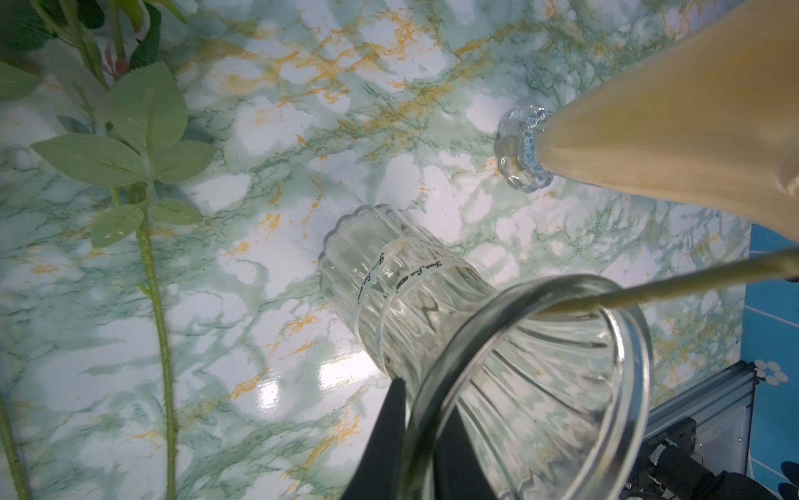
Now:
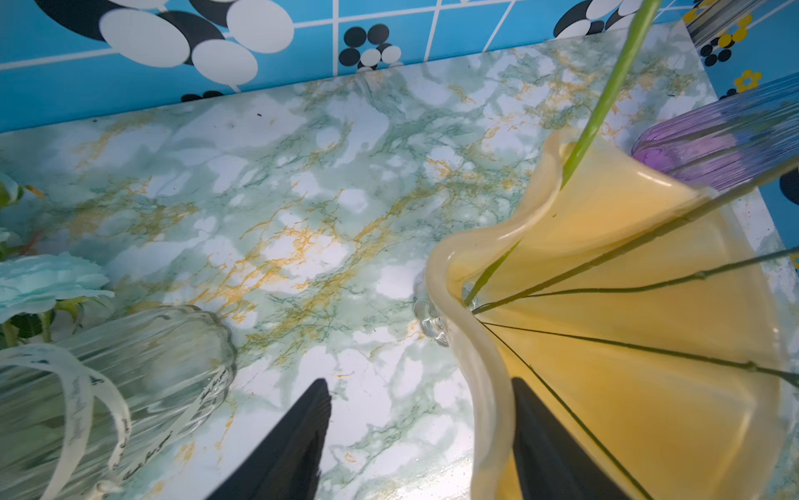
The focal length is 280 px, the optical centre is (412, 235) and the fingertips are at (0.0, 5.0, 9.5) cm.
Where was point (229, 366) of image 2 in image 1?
[318, 147]
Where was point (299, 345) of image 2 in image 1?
[389, 147]
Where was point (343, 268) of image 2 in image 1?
[440, 81]
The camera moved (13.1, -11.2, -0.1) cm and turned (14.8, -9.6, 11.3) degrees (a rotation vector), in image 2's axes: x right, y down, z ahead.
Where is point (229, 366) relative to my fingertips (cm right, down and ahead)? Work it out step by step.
In image 1: (318, 147)
Lens distortion: small
With the camera's turn undone = (318, 147) rotated by (-14.8, 9.6, -11.3) degrees = (363, 238)
Parallax in x = 363 - 229 = 134 px
Pixels from centre = 363 - 412 = -49 px
Depth = (focal length * move right - pixels from centre * move ahead) / parallax = (280 * 13.1 - (-49) * (-0.1)) / 134 = (3668 - 4.9) / 134 = 3663.1 / 134 = 27.3 cm
Right of the camera: about -17.9 cm
Down from the camera: about 12.1 cm
Offset = (right, down, depth) - fingertips = (-17.9, 12.1, 27.3) - (0.0, 5.0, 9.5) = (-17.9, 7.1, 17.8) cm
Between the fingers? no
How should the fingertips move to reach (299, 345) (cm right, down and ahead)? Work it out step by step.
In image 1: (389, 147)
Lens distortion: small
With the camera's turn undone = (389, 147) rotated by (-14.8, 9.6, -11.3) degrees = (427, 223)
Parallax in x = 427 - 299 = 128 px
Pixels from centre = 427 - 412 = 15 px
Depth = (focal length * move right - pixels from centre * move ahead) / parallax = (280 * 13.1 - 15 * (-0.1)) / 128 = (3668 - (-1.5)) / 128 = 3669.5 / 128 = 28.7 cm
Right of the camera: about -11.6 cm
Down from the camera: about 10.6 cm
Offset = (right, down, depth) - fingertips = (-11.6, 10.6, 28.7) - (0.0, 5.0, 9.5) = (-11.6, 5.6, 19.2) cm
Between the fingers? no
